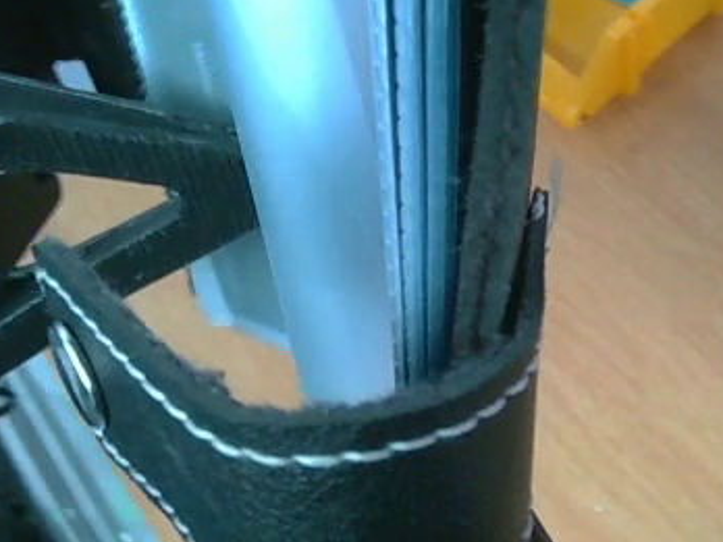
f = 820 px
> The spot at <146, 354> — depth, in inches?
2.8 inches or so.
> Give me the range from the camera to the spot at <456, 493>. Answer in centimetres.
I'd estimate 6.1 centimetres.
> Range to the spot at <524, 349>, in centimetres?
I'd say 6.3 centimetres.
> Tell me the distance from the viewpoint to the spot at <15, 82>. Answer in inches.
5.0 inches.
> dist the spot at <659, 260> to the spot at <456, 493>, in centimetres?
I'd say 44.7 centimetres.
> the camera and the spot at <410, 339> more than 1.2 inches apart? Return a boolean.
true
